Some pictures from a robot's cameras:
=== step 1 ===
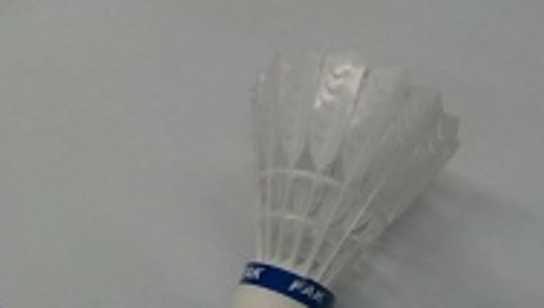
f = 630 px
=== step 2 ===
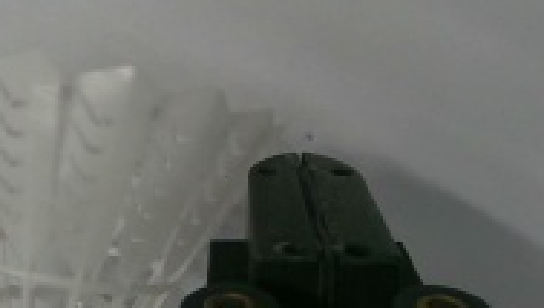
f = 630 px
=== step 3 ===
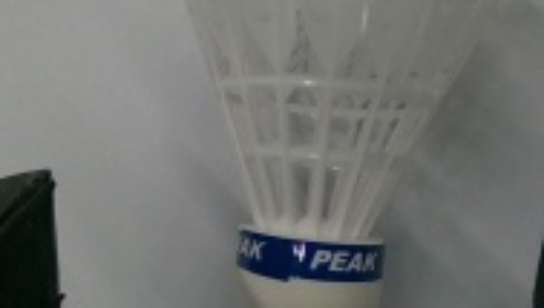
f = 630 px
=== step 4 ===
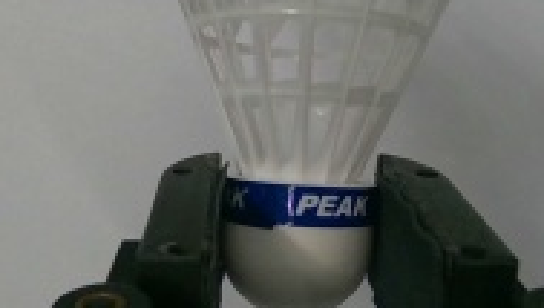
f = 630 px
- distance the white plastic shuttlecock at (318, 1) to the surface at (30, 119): 163 millimeters
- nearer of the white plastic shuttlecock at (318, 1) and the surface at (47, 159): the white plastic shuttlecock at (318, 1)
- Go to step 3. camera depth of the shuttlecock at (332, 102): 95 millimeters
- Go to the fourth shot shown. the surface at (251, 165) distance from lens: 81 millimeters
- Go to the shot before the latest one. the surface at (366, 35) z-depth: 92 millimeters
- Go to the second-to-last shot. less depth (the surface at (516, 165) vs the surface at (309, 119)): the surface at (309, 119)
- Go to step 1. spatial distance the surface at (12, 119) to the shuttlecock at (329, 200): 148 millimeters
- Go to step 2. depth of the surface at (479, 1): 133 millimeters
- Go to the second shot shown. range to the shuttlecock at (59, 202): 118 millimeters
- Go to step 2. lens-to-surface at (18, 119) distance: 130 millimeters
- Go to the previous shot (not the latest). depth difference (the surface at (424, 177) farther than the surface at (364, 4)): 35 millimeters
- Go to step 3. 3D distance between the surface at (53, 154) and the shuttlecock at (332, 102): 74 millimeters
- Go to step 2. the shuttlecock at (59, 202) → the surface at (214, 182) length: 30 millimeters
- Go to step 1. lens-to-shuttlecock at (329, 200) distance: 165 millimeters
